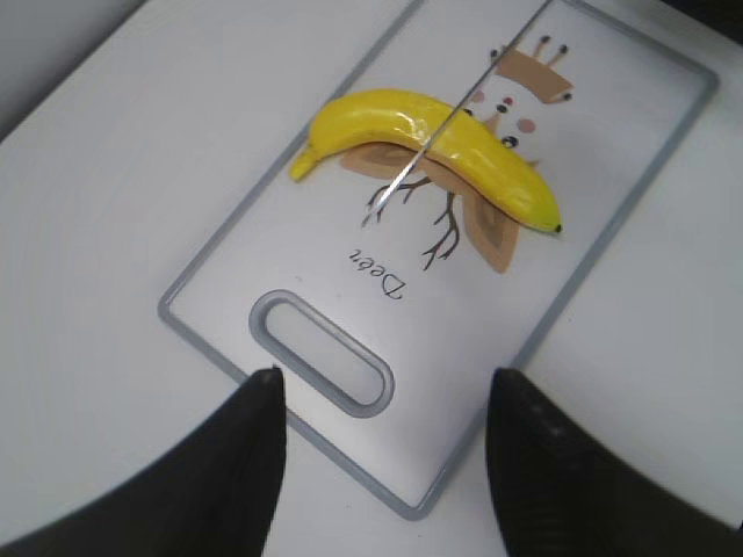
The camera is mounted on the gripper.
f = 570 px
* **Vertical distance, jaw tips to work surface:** 258mm.
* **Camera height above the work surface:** 382mm.
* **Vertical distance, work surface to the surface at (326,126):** 33mm.
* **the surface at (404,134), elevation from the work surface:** 33mm.
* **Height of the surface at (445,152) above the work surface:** 34mm.
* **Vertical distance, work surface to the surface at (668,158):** 0mm.
